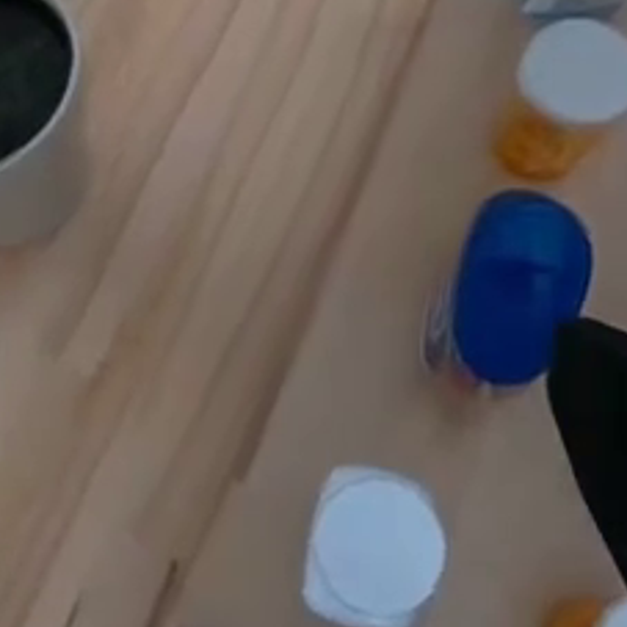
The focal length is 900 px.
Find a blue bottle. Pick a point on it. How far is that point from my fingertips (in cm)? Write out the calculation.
Where the fingertips would meet: pixel (287, 366), depth ≈ 11.0 cm
Blue bottle: pixel (520, 280), depth ≈ 28.6 cm
Forward = object depth − fingertip depth = 28.6 − 11.0 = 17.6 cm
Right of the fingertips ≈ 9.1 cm
Down from the fingertips ≈ 0.4 cm
Distance = √(forward² + right² + down²) = √(17.6² + 9.1² + 0.4²) = 19.8 cm
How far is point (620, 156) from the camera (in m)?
0.397
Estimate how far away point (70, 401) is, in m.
0.517
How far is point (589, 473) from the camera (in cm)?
10.0
